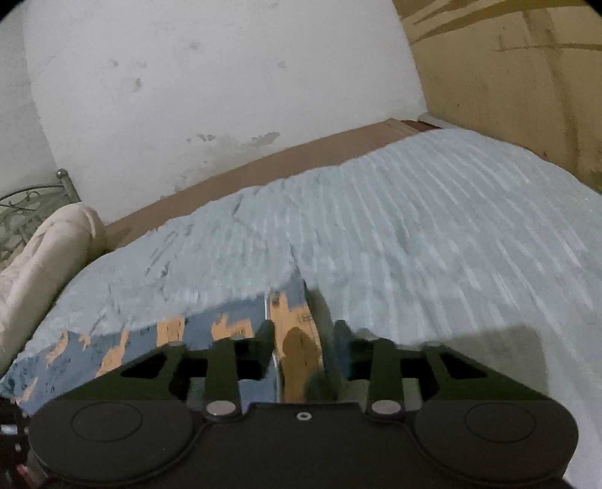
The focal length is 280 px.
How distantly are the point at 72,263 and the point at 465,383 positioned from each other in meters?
1.101

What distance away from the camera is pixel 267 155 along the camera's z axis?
4.315 feet

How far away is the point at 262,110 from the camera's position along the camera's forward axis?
122.0 cm

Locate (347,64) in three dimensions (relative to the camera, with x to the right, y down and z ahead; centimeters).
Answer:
(19.6, -90.2, 106.2)

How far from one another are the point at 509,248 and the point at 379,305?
0.124 m

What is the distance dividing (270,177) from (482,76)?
760 mm

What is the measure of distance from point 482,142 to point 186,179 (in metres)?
1.474

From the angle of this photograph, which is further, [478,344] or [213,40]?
[213,40]

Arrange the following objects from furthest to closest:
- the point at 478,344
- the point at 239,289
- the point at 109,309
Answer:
the point at 109,309 → the point at 239,289 → the point at 478,344

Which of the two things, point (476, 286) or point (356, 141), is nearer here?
point (476, 286)

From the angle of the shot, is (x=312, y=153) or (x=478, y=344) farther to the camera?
(x=312, y=153)

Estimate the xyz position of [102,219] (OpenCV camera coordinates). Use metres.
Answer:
(-1.460, -0.290, 1.636)

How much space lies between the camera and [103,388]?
0.054m

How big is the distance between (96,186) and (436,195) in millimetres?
2020

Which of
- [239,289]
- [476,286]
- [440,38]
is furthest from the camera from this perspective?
[440,38]

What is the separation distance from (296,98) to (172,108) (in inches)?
26.02

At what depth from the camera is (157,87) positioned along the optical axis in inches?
45.12

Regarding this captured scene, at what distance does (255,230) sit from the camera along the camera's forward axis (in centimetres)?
41.0

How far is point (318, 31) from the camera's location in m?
0.978

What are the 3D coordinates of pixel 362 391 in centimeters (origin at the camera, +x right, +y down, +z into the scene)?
(3.2, 7.3, 14.2)

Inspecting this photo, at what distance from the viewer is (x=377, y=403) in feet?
0.187

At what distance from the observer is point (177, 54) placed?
1.044m

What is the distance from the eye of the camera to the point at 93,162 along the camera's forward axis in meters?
1.392
